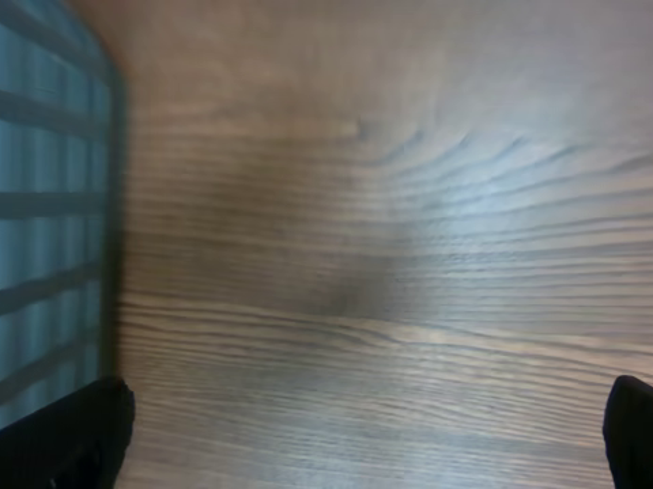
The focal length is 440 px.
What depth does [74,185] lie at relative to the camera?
0.217 m

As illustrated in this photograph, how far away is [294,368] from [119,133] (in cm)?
18.1

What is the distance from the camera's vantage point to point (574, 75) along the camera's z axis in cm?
25.7

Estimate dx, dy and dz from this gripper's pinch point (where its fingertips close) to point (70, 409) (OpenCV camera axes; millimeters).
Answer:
(-51, -5, -15)

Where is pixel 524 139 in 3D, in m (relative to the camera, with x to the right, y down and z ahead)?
(0.123, -0.065, 0.264)

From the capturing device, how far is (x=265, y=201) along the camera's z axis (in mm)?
282

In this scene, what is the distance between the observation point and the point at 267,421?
0.295 meters

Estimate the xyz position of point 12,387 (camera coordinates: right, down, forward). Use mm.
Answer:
(-123, 57, 183)

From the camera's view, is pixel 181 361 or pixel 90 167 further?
pixel 181 361

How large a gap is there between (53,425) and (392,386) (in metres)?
0.236

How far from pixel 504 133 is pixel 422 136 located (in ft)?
0.166

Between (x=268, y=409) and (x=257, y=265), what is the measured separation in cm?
9.6

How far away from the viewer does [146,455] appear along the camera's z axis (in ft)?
1.000

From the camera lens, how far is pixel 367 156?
0.898 feet

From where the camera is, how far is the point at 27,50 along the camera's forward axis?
0.581ft

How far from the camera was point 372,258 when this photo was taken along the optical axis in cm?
27.9

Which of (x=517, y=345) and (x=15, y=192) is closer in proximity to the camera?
(x=15, y=192)

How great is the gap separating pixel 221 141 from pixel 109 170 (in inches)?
2.57

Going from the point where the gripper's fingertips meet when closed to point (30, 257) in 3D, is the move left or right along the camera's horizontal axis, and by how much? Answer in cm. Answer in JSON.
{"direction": "left", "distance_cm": 12.7}

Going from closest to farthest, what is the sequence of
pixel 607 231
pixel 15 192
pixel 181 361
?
pixel 15 192, pixel 607 231, pixel 181 361

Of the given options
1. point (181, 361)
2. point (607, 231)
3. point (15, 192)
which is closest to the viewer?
point (15, 192)

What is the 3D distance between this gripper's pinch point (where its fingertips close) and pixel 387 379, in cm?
20.0

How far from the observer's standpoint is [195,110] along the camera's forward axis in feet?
0.923

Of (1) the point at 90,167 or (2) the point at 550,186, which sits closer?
(1) the point at 90,167

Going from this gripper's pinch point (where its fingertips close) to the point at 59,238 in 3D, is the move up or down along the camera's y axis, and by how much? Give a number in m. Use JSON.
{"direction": "up", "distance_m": 0.037}

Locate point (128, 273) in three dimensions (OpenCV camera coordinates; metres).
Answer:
(-0.126, 0.019, 0.294)

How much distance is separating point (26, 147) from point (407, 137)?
191mm
